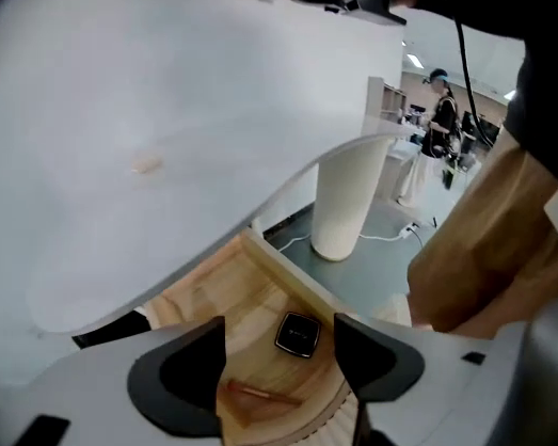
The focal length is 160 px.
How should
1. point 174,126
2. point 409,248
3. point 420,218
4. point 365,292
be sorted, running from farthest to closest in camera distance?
point 420,218
point 409,248
point 365,292
point 174,126

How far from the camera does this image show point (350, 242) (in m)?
0.77

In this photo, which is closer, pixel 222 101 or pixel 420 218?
pixel 222 101

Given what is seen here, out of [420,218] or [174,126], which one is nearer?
[174,126]

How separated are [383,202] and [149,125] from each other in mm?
1578

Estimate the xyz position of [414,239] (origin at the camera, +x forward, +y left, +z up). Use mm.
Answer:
(934, -959, -99)

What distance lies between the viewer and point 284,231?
1.01 meters

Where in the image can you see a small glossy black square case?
(297, 334)

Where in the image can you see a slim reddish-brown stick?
(258, 394)

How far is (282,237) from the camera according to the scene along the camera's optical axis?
97.4 centimetres

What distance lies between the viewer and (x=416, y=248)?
0.88 meters

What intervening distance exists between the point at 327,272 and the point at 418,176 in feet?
5.12

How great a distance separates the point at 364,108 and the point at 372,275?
1.19 metres

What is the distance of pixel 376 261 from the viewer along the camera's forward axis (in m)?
0.82

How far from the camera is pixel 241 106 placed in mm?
574

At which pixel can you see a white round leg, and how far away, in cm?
(349, 200), 60.7 cm

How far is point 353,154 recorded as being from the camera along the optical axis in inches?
19.18

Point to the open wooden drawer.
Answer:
(246, 296)

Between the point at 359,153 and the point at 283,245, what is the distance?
0.62m

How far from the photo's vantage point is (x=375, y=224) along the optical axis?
103.7 centimetres

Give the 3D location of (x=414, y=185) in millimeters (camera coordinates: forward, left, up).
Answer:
(1443, -1473, 444)
